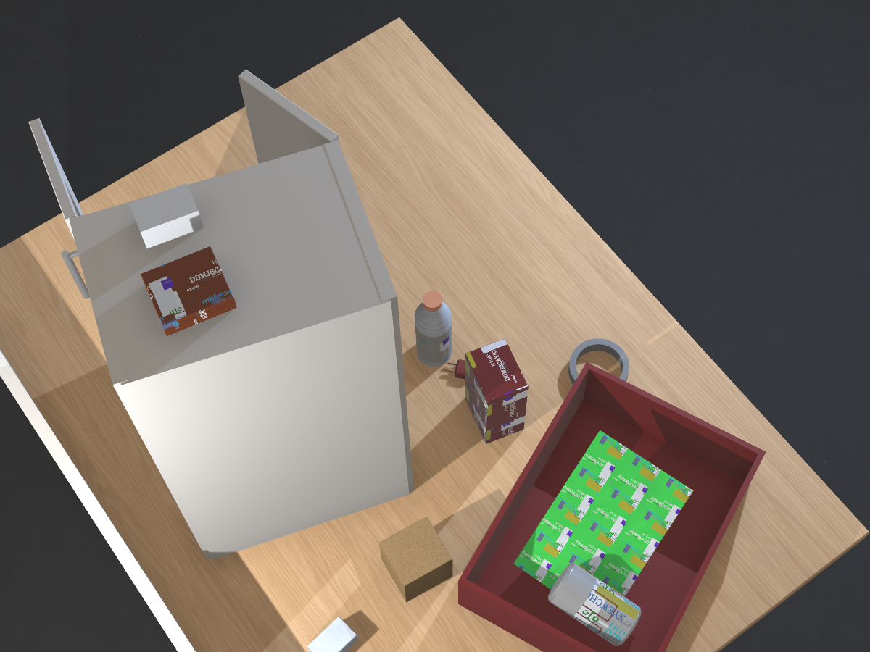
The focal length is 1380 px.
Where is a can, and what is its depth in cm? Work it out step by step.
Pixel: (594, 604)
Opposite edges: (558, 579), (632, 629)
Size in the image = sqrt((632 - 558)**2 + (629 - 579)**2) = 89 px
True size ~ 12.6 cm
Distance from the camera = focal length * true size / size in the image = 1380 * 12.6 / 89 = 195.4 cm
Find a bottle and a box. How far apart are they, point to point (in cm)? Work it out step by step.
Bottle: at (433, 330), depth ~ 215.2 cm
Box: at (416, 558), depth ~ 203.0 cm
Offset across the image ~ 33.6 cm
Depth offset = 215.2 - 203.0 = 12.2 cm
Straight-line distance = sqrt(offset across the image**2 + depth offset**2) = sqrt(33.6**2 + 12.2**2) = 35.7 cm
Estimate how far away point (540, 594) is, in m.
2.088
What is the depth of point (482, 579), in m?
2.100
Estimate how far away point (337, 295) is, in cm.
159.6
